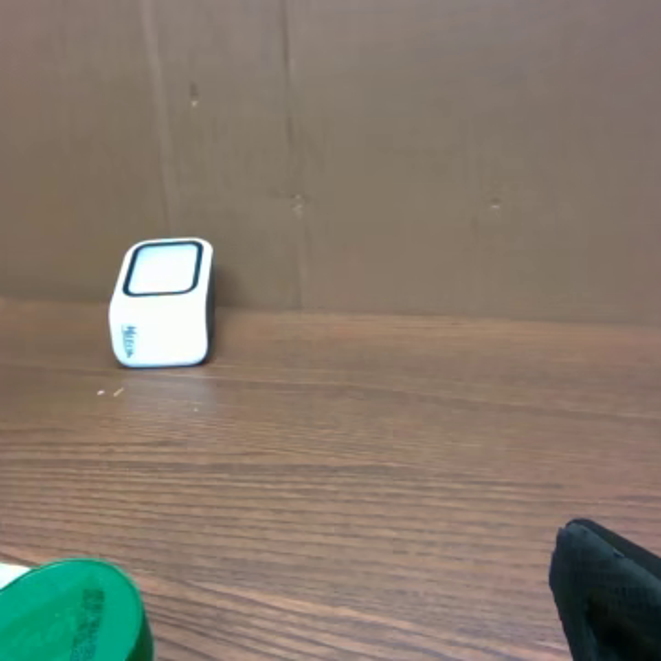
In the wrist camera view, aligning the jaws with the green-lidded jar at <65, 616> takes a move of 7.4 cm left and 11.1 cm down.
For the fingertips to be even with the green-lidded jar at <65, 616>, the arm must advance 7.8 cm.
